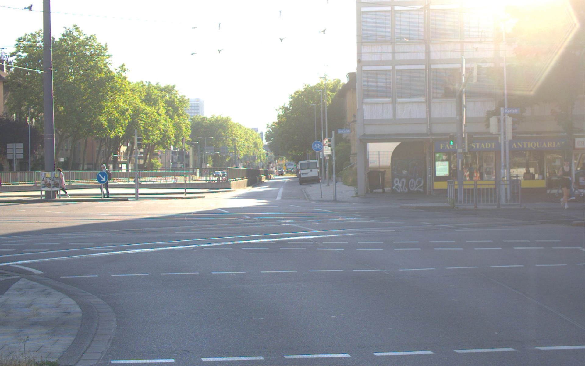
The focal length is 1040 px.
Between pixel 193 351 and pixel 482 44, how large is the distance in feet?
157

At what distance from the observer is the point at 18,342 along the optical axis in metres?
8.97

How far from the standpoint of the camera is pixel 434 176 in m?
59.0

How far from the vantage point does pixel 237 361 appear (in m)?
8.19

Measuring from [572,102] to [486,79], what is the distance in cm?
774

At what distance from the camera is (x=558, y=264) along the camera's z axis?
52.7ft

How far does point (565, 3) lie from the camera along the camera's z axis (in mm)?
48512

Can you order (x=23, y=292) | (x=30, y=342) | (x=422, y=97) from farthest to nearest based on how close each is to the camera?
(x=422, y=97) → (x=23, y=292) → (x=30, y=342)

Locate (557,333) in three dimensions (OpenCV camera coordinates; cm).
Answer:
(245, 140, 958)

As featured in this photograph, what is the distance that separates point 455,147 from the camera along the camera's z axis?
5328cm

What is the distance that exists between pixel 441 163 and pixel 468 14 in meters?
7.90

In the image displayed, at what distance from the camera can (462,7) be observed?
54.6 metres

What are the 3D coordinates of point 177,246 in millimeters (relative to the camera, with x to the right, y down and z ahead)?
(-2146, 1275, 19886)

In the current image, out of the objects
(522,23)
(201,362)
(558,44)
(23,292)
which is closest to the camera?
(201,362)

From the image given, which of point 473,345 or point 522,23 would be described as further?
point 522,23

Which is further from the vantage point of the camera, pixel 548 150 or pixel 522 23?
pixel 548 150

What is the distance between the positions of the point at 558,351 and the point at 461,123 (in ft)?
154

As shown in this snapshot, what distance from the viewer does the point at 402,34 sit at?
180 ft

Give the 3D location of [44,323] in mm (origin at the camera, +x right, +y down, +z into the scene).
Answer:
(-2393, 1397, 10173)

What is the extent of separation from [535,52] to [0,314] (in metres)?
44.1

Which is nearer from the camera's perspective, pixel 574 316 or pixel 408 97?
pixel 574 316

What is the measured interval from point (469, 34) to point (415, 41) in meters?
2.80

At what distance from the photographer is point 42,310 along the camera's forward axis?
11.2m
